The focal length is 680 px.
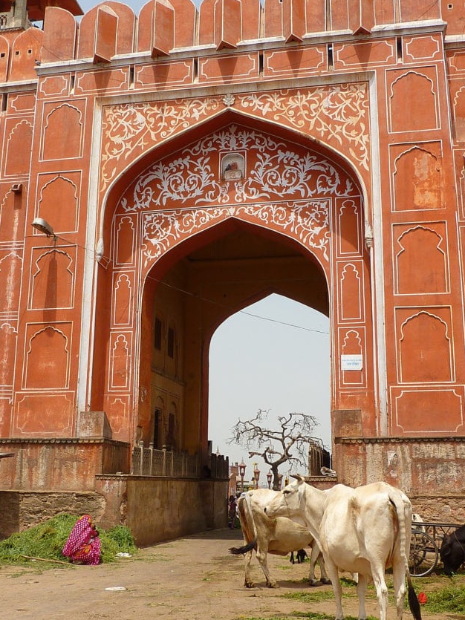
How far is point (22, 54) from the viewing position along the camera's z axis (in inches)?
630

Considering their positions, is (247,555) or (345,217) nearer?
(247,555)

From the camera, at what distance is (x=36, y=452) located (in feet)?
40.8

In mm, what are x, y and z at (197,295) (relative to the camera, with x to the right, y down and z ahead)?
(-1052, -450, 20783)

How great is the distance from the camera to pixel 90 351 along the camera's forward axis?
13.2 metres

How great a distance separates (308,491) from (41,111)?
11.0m

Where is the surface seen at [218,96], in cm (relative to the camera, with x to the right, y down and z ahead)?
(-30, -439, 1414)

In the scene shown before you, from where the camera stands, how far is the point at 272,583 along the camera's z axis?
808cm

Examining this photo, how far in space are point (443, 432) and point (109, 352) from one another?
6.56 m

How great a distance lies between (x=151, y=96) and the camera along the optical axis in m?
14.4

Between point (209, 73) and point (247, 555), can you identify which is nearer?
point (247, 555)

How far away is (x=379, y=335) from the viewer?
1221 cm

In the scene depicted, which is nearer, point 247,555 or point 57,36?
point 247,555

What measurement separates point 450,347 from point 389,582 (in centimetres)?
526

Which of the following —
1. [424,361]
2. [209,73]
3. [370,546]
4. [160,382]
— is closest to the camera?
[370,546]

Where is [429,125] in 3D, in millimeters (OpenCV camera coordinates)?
(3715, -3470, 12965)

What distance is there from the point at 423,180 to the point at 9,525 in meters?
9.75

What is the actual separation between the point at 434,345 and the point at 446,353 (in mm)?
242

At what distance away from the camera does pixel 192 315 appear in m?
20.5

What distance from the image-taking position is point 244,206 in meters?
14.0

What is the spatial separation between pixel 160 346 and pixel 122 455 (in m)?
5.29

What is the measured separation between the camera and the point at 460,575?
29.2ft

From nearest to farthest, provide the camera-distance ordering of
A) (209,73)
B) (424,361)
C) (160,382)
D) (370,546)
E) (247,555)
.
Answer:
(370,546), (247,555), (424,361), (209,73), (160,382)
